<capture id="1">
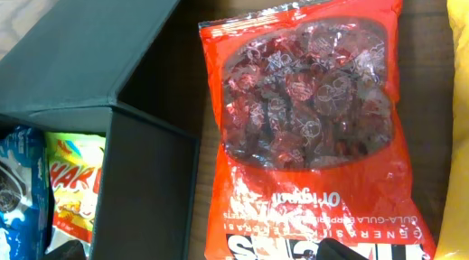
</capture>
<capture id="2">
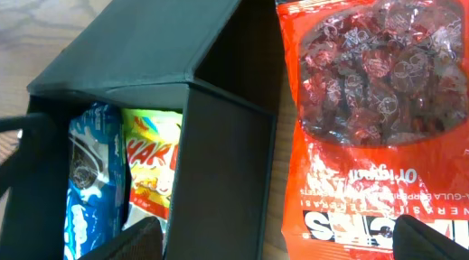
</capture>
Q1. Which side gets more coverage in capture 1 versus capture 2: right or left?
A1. Right

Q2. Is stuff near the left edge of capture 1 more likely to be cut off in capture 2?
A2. No

